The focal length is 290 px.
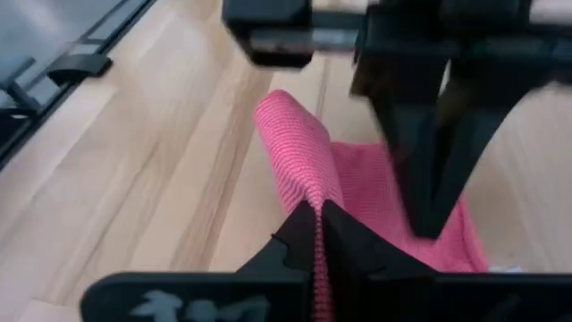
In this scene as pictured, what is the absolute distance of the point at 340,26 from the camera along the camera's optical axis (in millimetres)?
124

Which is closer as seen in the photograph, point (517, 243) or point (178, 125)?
point (517, 243)

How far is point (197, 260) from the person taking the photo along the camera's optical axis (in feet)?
0.524

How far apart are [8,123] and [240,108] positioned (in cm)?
19.7

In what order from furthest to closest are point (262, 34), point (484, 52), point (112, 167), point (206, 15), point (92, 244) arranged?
point (206, 15) → point (112, 167) → point (92, 244) → point (262, 34) → point (484, 52)

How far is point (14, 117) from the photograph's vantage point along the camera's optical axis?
24.5 cm

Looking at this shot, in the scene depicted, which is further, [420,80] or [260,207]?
[260,207]

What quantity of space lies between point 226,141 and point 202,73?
8.9 centimetres

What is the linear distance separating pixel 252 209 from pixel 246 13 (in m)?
0.107

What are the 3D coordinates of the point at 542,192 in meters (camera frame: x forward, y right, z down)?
(0.163, 0.145, 0.017)

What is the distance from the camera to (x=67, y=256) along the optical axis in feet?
0.554

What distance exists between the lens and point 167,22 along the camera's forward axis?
1.066 ft

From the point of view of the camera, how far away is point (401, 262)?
0.061 metres

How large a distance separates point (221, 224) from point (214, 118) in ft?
0.298

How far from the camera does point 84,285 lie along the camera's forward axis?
0.517ft

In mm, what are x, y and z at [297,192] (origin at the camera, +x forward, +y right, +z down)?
(110, 4, 11)

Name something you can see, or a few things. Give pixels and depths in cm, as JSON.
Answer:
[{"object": "pink towel", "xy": [307, 182], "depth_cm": 10.9}]

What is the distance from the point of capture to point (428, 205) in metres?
0.115
